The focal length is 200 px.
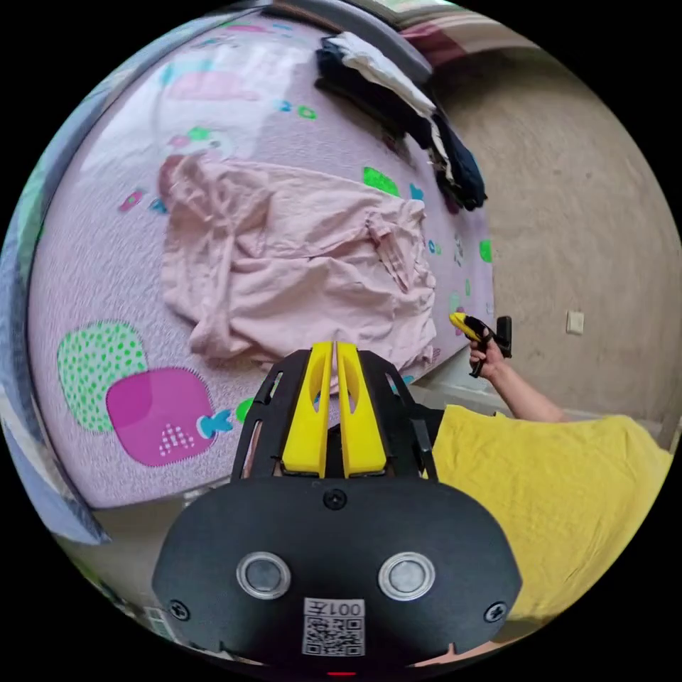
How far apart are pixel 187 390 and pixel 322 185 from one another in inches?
12.95

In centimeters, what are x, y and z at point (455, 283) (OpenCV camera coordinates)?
(39.3, -22.4, 62.6)

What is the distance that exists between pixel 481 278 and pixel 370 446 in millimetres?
1127

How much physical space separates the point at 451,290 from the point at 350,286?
474 mm

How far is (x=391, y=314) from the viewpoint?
37.3cm

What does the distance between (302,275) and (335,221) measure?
0.363 feet

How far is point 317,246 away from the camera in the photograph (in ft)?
0.83

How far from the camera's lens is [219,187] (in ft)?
0.52

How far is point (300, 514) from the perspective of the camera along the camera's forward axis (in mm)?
41

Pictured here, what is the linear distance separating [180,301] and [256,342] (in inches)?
3.75

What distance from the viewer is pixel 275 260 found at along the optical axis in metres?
0.22

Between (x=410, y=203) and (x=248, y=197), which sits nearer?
(x=248, y=197)

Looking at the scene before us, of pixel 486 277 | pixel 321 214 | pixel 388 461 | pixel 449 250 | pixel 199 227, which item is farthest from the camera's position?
pixel 486 277

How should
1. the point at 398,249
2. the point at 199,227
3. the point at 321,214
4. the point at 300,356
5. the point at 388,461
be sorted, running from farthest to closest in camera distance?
the point at 398,249 > the point at 321,214 > the point at 199,227 > the point at 300,356 > the point at 388,461

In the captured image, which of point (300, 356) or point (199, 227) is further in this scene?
point (199, 227)

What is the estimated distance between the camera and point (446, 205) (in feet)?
1.90

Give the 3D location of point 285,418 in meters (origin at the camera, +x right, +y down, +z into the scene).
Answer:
(-0.024, 0.029, 0.074)

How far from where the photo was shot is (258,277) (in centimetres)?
20.8

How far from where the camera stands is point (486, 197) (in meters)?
0.56

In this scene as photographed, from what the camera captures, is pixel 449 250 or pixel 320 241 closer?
pixel 320 241

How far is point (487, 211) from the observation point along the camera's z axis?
727mm

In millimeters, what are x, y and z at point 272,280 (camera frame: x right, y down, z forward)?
(-87, -78, 220)

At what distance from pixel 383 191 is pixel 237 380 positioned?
0.43 meters
